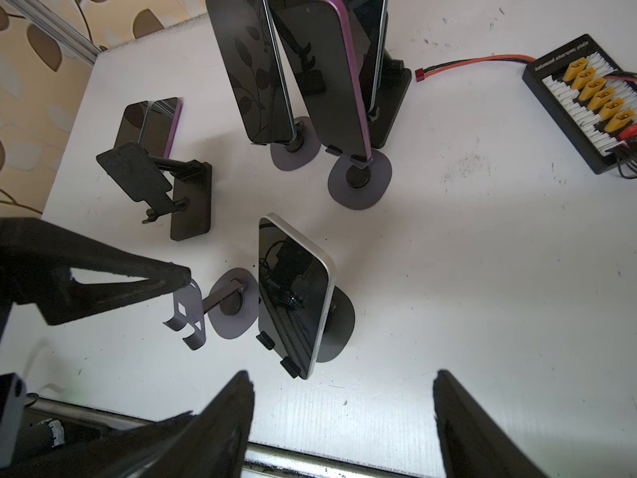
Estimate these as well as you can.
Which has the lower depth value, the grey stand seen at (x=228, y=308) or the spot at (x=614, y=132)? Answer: the spot at (x=614, y=132)
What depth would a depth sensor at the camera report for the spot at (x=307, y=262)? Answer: about 0.198 meters
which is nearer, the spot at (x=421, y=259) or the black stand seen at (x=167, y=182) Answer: the spot at (x=421, y=259)
